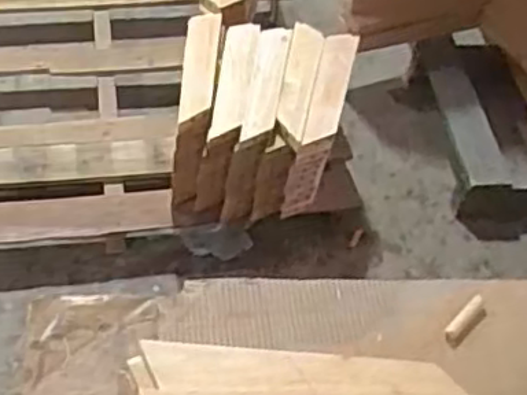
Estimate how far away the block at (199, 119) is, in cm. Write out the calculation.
Endpoints: (206, 13), (181, 226)
Physical span ≈ 44.7 cm
Apparent span = √((206 - 181)² + (226 - 13)²) = 214 px
Focal length ≈ 790 px
Distance from the camera = focal length × physical span / apparent span = 790 × 44.7 / 214 = 165.0 cm
